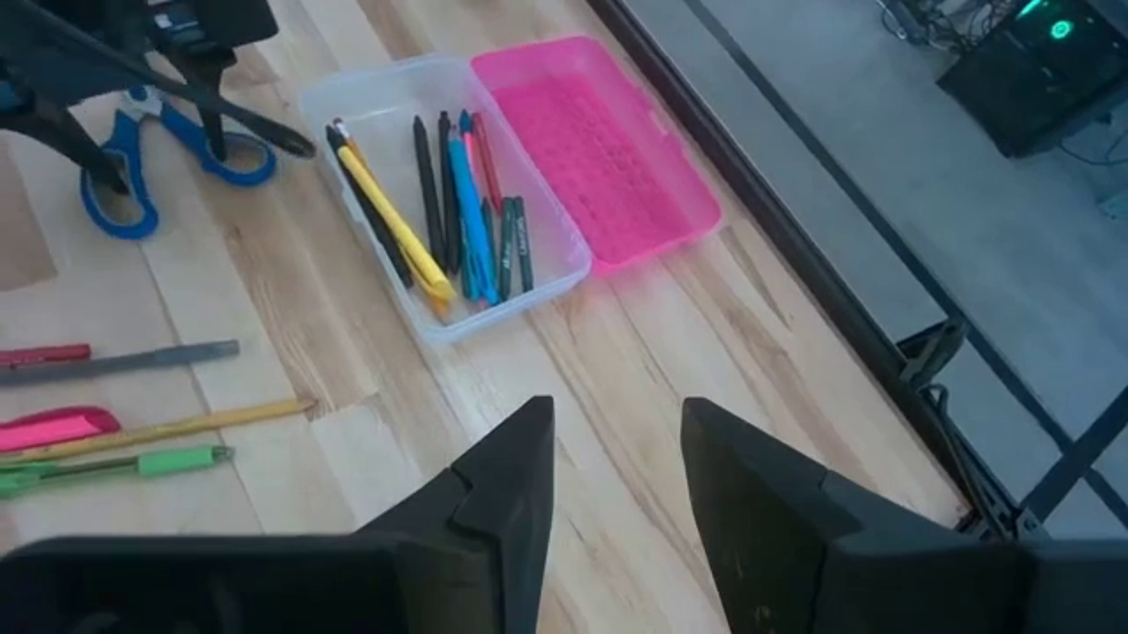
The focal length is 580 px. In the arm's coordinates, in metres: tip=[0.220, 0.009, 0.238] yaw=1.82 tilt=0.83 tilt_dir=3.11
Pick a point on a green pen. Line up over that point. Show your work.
Green pen: pixel (154, 464)
Going straight down, the gripper lands at: (455, 528)
Error right in the picture ≈ -0.164 m
Error up in the picture ≈ 0.028 m
Picture right, in the arm's axes = (cos(yaw), sin(yaw)) = (cos(1.82), sin(1.82)) = (-0.247, 0.969)
Picture up, in the arm's axes = (-sin(yaw), cos(yaw)) = (-0.969, -0.247)
Move = error right · picture right + error up · picture up = -0.164 · (-0.247, 0.969) + 0.028 · (-0.969, -0.247) = (0.013, -0.166) m
New position = tip + move = (0.220, 0.009) + (0.013, -0.166) = (0.233, -0.157) m
Length of the move = √(0.013² + (-0.166)²) = 0.167 m
Already lined up (within 0.02 m)? 0.167 ≥ 0.02, so no
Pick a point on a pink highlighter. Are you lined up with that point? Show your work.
Pink highlighter: pixel (57, 425)
Going straight down, the gripper lands at: (455, 528)
Error right in the picture ≈ -0.211 m
Error up in the picture ≈ 0.046 m
Picture right, in the arm's axes = (cos(yaw), sin(yaw)) = (cos(1.82), sin(1.82)) = (-0.247, 0.969)
Picture up, in the arm's axes = (-sin(yaw), cos(yaw)) = (-0.969, -0.247)
Move = error right · picture right + error up · picture up = -0.211 · (-0.247, 0.969) + 0.046 · (-0.969, -0.247) = (0.008, -0.216) m
New position = tip + move = (0.220, 0.009) + (0.008, -0.216) = (0.228, -0.207) m
Length of the move = √(0.008² + (-0.216)²) = 0.216 m
Lined up (within 0.02 m)? 0.216 ≥ 0.02, so no
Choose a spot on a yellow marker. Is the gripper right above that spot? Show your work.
Yellow marker: pixel (201, 423)
Going straight down, the gripper lands at: (455, 528)
Error right in the picture ≈ -0.147 m
Error up in the picture ≈ 0.052 m
Picture right, in the arm's axes = (cos(yaw), sin(yaw)) = (cos(1.82), sin(1.82)) = (-0.247, 0.969)
Picture up, in the arm's axes = (-sin(yaw), cos(yaw)) = (-0.969, -0.247)
Move = error right · picture right + error up · picture up = -0.147 · (-0.247, 0.969) + 0.052 · (-0.969, -0.247) = (-0.014, -0.155) m
New position = tip + move = (0.220, 0.009) + (-0.014, -0.155) = (0.206, -0.146) m
Length of the move = √((-0.014)² + (-0.155)²) = 0.156 m
Lined up (within 0.02 m)? 0.156 ≥ 0.02, so no
